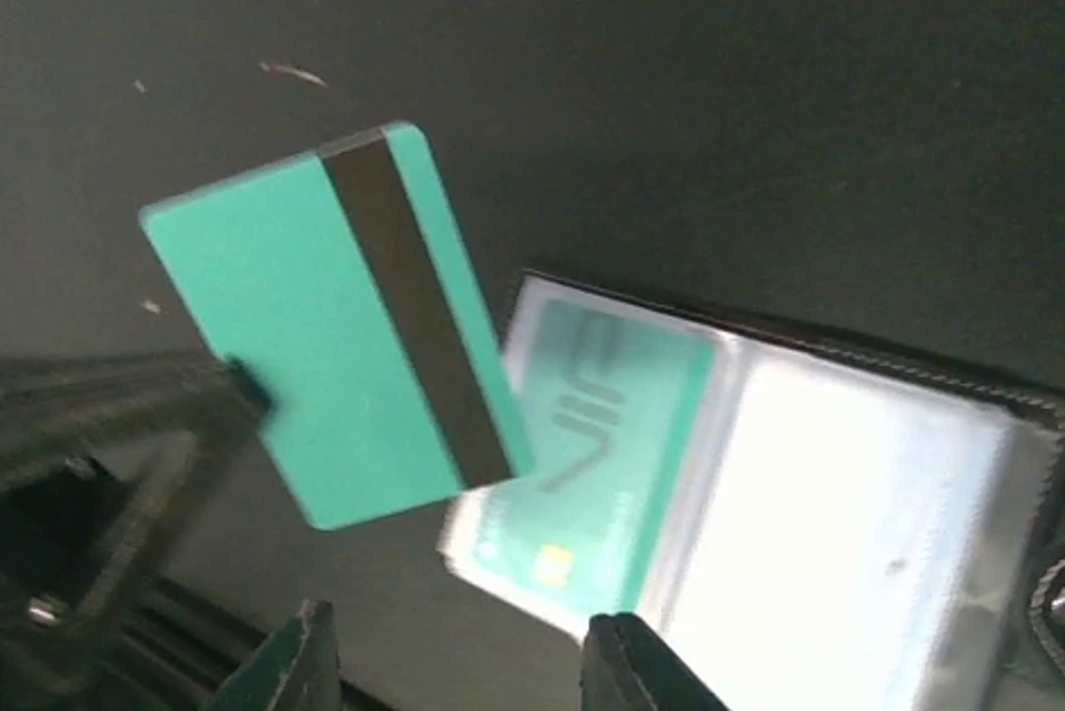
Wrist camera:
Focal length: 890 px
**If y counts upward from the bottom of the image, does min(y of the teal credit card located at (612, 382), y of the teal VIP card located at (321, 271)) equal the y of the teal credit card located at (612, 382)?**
yes

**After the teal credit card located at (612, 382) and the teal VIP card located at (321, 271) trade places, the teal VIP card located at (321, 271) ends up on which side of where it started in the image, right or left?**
right

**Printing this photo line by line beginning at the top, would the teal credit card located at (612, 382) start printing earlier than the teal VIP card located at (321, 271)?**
no

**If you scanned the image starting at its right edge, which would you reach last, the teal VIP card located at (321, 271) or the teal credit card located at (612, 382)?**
the teal VIP card

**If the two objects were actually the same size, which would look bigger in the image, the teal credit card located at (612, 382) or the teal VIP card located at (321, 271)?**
the teal VIP card

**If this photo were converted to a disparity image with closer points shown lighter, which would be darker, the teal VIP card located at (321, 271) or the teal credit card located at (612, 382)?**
the teal credit card

